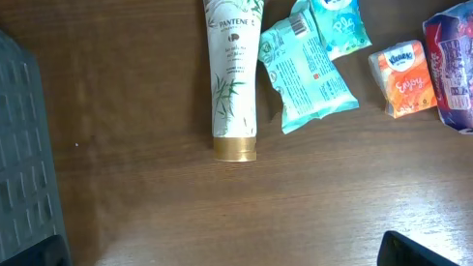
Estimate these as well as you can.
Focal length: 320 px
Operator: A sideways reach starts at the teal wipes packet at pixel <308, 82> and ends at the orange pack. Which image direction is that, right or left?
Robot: right
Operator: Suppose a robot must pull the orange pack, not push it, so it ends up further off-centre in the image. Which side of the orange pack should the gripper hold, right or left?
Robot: right
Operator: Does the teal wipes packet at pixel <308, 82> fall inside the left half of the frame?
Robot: no
